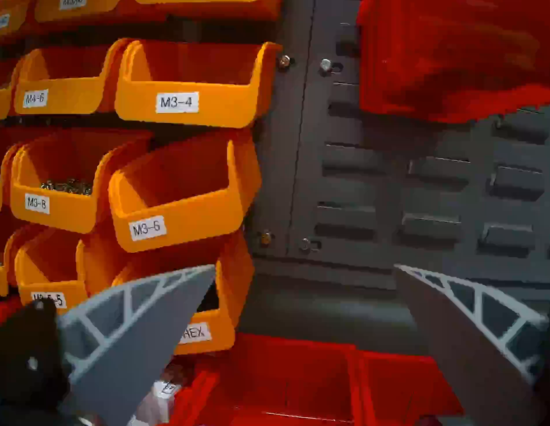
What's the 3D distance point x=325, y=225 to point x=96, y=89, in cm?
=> 19.7 cm.
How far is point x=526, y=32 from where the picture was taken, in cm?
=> 6.8 cm.
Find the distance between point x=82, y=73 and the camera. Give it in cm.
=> 23.8 cm.
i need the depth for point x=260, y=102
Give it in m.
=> 0.166 m.
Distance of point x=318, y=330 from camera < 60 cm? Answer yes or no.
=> Yes.
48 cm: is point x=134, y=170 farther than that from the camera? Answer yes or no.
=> No.
